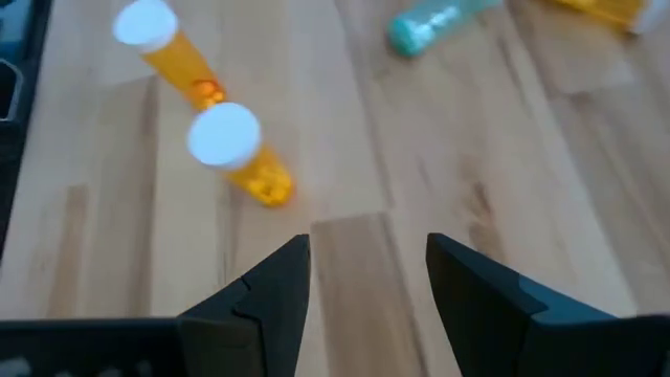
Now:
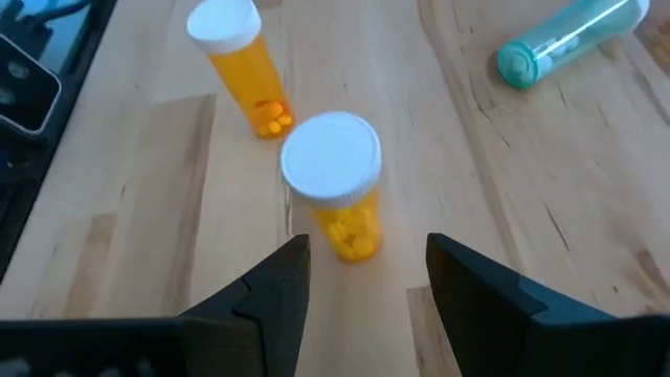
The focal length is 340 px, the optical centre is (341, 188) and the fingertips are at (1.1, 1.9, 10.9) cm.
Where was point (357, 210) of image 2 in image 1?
[258, 169]
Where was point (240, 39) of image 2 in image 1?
[163, 39]
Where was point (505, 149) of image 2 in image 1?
[391, 110]
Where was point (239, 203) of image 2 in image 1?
[186, 168]
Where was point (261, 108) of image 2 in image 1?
[195, 88]
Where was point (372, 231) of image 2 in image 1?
[279, 182]
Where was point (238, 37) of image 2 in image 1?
[160, 38]
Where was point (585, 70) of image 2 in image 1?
[463, 38]
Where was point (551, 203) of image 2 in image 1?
[421, 154]
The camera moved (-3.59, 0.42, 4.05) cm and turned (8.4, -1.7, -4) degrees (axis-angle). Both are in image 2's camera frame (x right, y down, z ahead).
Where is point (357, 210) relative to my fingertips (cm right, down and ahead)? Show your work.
Same point in image 1: (258, 169)
Lens distortion: small
Corrected for the turn = (258, 169) rotated by (-8.4, 1.7, 4) degrees = (268, 213)
Shift in x = 268 - 357 = -89 px
Pixels from centre = 268 - 341 = -73 px
Depth = (focal length * move right - pixels from centre * move ahead) / shift = (340 * (-3.59) - (-73) * 4.05) / (-89) = (-1220.6 - (-295.65)) / (-89) = -924.95 / (-89) = 10.4 cm
Right of the camera = (x - centre x) * depth / focal length = (357 - 341) * 10.4 / 340 = 0.5 cm
Down from the camera = (y - centre y) * depth / focal length = (210 - 188) * 10.4 / 340 = 0.7 cm
Offset = (right, down, depth) - fingertips = (0.5, 0.7, 10.4) - (1.1, 1.9, 10.9) = (-0.6, -1.2, -0.5) cm
Is that point where the fingertips would close? maybe
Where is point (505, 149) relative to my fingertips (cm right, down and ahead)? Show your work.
Same point in image 1: (391, 110)
Lens distortion: small
Corrected for the turn = (391, 110) rotated by (-8.4, 1.7, 4) degrees = (404, 165)
Shift in x = 404 - 505 = -101 px
Pixels from centre = 404 - 341 = 63 px
Depth = (focal length * move right - pixels from centre * move ahead) / shift = (340 * (-3.59) - 63 * 4.05) / (-101) = (-1220.6 - 255.15) / (-101) = -1475.75 / (-101) = 14.6 cm
Right of the camera = (x - centre x) * depth / focal length = (505 - 341) * 14.6 / 340 = 7.0 cm
Down from the camera = (y - centre y) * depth / focal length = (149 - 188) * 14.6 / 340 = -1.7 cm
Offset = (right, down, depth) - fingertips = (7.0, -1.7, 14.6) - (1.1, 1.9, 10.9) = (5.9, -3.6, 3.7) cm
Is that point where the fingertips would close? no
